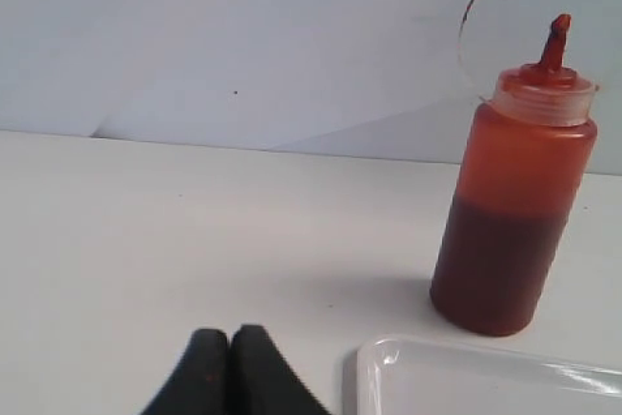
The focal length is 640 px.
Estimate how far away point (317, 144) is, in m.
0.691
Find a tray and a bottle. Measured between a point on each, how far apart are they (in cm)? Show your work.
Tray: at (385, 367), depth ≈ 40.7 cm
Bottle: at (510, 200), depth ≈ 39.3 cm
Difference across the image ≈ 12.7 cm
Depth difference = 40.7 - 39.3 = 1.4 cm
Total distance = √(difference across the image² + depth difference²) = √(12.7² + 1.4²) = 12.8 cm
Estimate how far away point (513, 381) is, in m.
0.401
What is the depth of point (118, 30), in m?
0.638
